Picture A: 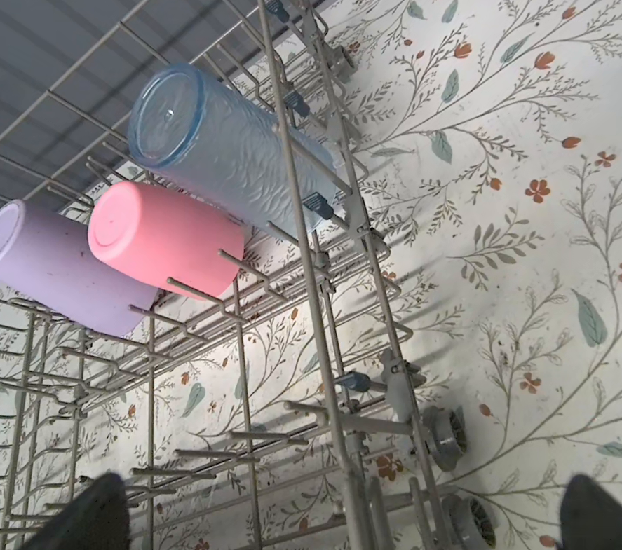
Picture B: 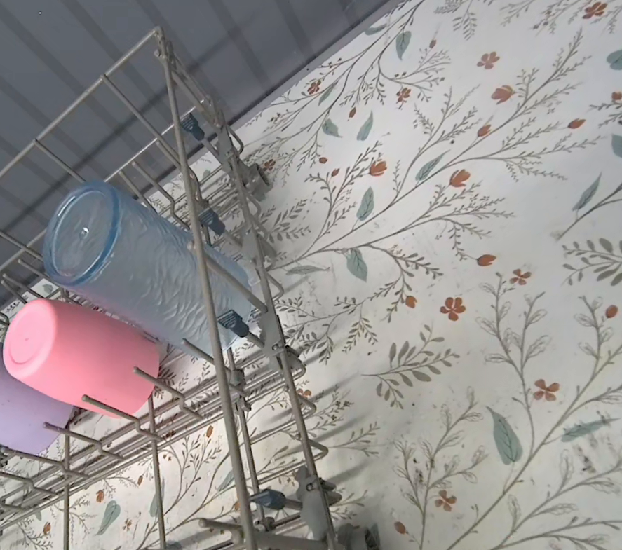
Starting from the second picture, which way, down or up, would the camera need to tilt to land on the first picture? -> down
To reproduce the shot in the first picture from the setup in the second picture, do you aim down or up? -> down
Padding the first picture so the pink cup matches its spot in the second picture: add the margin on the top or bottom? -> top
